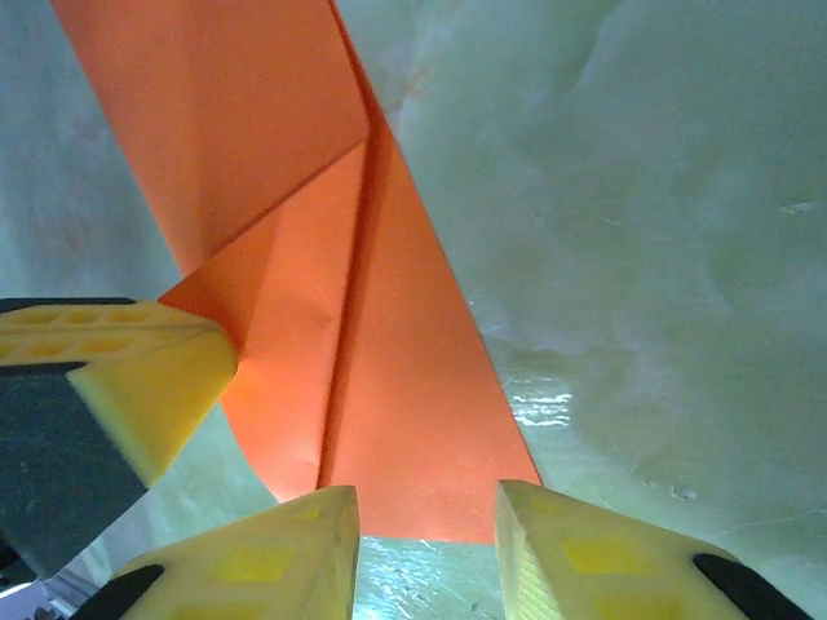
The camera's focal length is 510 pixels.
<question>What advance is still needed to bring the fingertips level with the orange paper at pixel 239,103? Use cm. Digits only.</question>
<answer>6.8</answer>
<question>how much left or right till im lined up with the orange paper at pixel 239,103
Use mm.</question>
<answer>47 to the left</answer>
